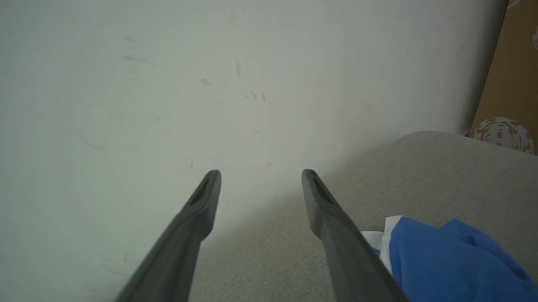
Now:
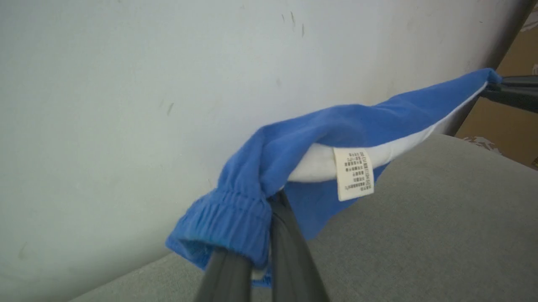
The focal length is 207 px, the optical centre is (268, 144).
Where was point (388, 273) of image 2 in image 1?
[322, 258]
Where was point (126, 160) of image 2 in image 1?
[163, 202]
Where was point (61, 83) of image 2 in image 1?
[125, 168]
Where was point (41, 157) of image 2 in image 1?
[118, 207]
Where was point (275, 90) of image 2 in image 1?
[250, 141]
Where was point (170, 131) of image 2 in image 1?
[186, 181]
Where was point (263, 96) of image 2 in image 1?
[243, 147]
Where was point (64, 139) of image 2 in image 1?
[129, 196]
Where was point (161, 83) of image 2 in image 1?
[175, 156]
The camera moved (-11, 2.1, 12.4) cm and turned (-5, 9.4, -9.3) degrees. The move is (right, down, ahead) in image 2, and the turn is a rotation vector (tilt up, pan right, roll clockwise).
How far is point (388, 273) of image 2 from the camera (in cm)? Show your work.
Match in image 1: (322, 258)
Lens distortion: small
With the camera's turn undone = (322, 258) rotated by (5, -9.4, 9.3) degrees = (269, 237)
Shift in x = 269 - 388 = -119 px
Pixels from centre = 269 - 268 = 1 px
Depth = (focal length · move right - pixels from centre · move ahead) / shift = (207 · (-11) - 1 · 12.4) / (-119) = (-2277 - 12.4) / (-119) = -2289.4 / (-119) = 19.2 cm
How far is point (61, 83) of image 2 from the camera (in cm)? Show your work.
Match in image 1: (125, 168)
Lens distortion: too large to triangulate
Estimated depth ≈ 16.4 cm
